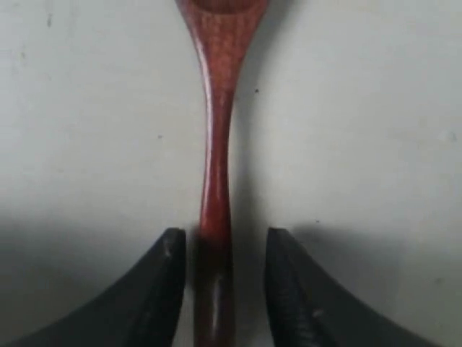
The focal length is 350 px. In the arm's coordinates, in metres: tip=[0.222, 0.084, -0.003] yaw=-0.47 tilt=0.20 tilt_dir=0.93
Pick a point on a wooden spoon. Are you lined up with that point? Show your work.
Wooden spoon: at (221, 25)
Going straight down, the gripper lands at: (228, 253)
Gap right in the image ≈ -0.004 m
Gap up in the image ≈ 0.073 m
Image right, in the arm's axes = (cos(yaw), sin(yaw)) = (cos(-0.47), sin(-0.47)) = (0.892, -0.453)
Image up, in the arm's axes = (-sin(yaw), cos(yaw)) = (0.453, 0.892)
Move = gap right × image right + gap up × image up = -0.004 × (0.892, -0.453) + 0.073 × (0.453, 0.892) = (0.030, 0.067) m
Target = tip + move = (0.222, 0.084) + (0.030, 0.067) = (0.252, 0.151) m
Distance to move = √(0.030² + 0.067²) = 0.073 m
Lined up (within 0.02 m)? 0.073 ≥ 0.02, so no
